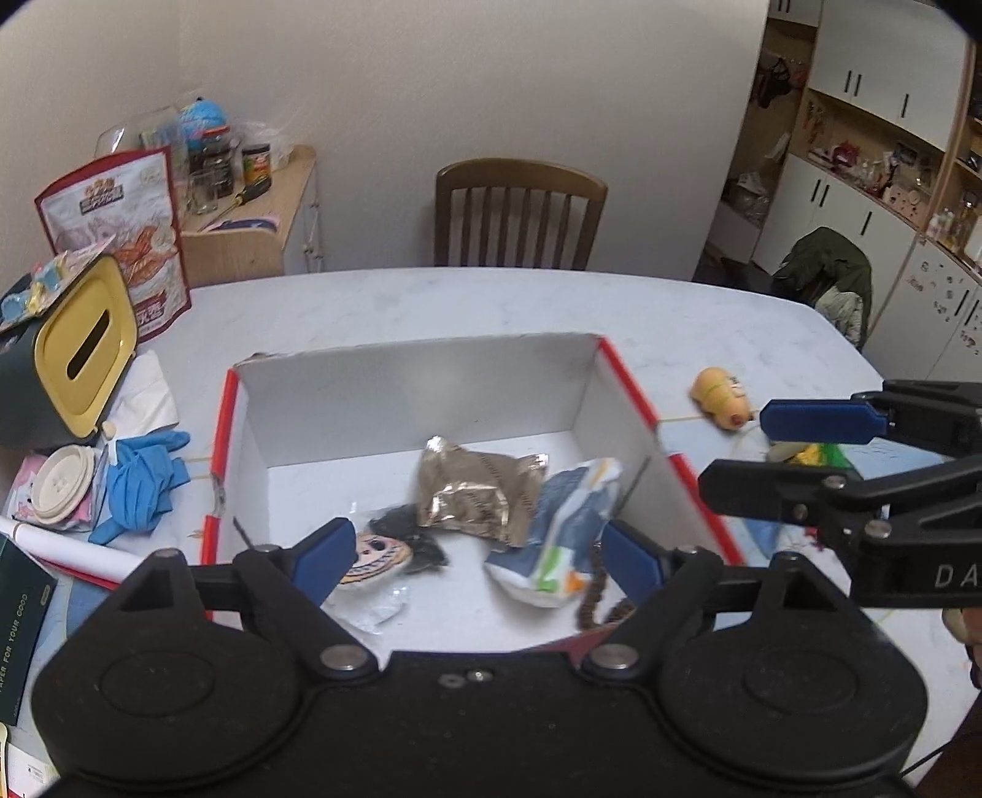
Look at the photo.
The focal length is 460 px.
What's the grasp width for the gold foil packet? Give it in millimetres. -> 60 millimetres
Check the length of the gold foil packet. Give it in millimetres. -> 89 millimetres
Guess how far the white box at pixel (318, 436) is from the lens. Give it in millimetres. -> 340 millimetres
